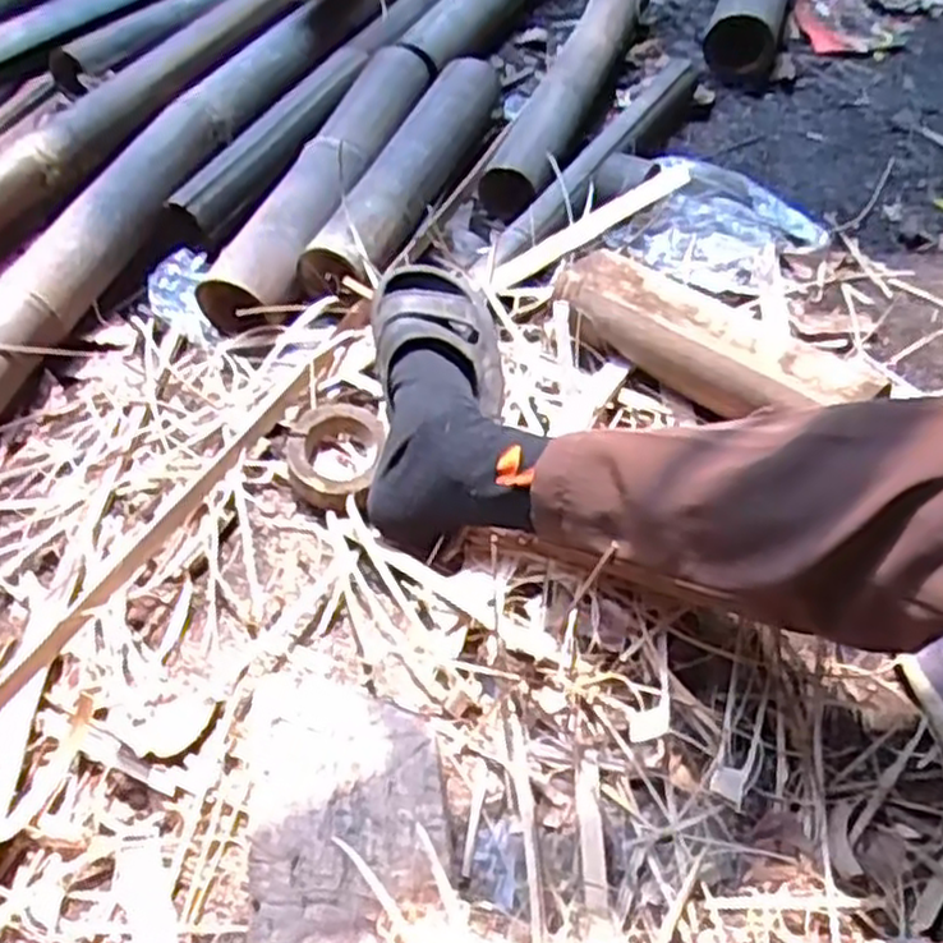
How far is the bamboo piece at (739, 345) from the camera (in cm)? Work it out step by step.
Opposite edges: (563, 267), (861, 400)
Actual size ≈ 28.1 cm
Size in pixels = sqrt((861 - 563)^2 + (400 - 267)^2) = 326 px
Focal length ≈ 930 px
Distance from the camera = focal length * actual size / size in pixels = 930 * 28.1 / 326 = 80.2 cm
